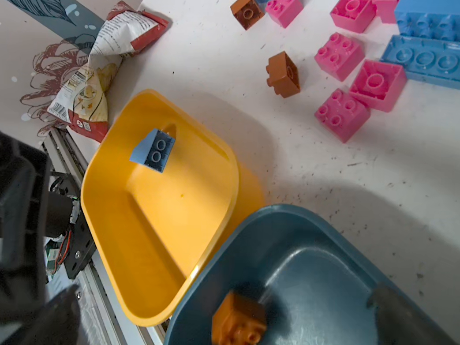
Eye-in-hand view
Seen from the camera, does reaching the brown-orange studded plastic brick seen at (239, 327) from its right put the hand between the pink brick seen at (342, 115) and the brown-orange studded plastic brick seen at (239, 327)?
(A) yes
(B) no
A
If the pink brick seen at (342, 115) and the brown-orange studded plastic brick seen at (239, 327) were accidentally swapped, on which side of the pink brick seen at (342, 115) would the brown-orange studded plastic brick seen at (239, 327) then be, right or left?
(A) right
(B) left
A
